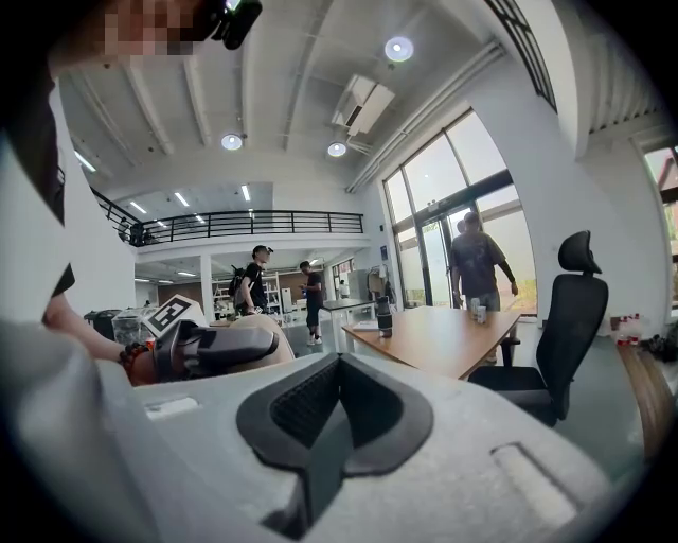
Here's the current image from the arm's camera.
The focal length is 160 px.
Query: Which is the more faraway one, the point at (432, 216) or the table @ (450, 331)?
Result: The point at (432, 216)
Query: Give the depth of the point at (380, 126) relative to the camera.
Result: 11.8 feet
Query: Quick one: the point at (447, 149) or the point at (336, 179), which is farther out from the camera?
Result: The point at (336, 179)
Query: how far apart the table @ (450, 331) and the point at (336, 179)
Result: 18.9 feet
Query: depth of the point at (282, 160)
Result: 14.8 feet
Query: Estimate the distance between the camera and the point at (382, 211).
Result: 14.7 feet
